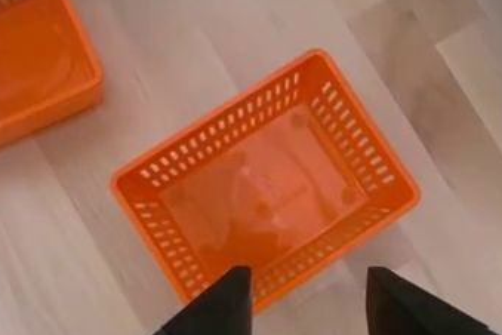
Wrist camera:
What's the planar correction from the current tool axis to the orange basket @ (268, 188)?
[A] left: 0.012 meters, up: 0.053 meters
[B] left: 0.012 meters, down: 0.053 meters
[B]
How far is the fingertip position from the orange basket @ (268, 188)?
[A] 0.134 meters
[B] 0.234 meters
[B]
